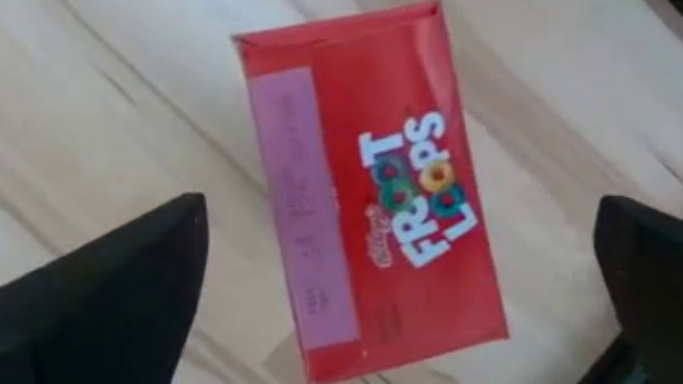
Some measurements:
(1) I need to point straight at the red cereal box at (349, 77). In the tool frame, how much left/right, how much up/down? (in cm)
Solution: 1.1 centimeters left and 2.2 centimeters up.
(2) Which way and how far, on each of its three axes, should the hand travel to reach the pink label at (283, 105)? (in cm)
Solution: 2.4 centimeters left, 1.7 centimeters up and 1.7 centimeters forward.
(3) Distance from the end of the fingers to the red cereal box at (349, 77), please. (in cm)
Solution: roughly 3.1 centimeters
